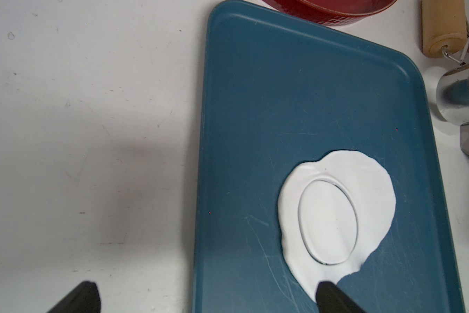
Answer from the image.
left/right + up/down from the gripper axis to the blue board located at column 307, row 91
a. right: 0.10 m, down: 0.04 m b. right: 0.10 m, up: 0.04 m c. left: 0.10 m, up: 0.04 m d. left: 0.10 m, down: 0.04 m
b
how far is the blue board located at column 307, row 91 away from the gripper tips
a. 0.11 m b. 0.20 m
b
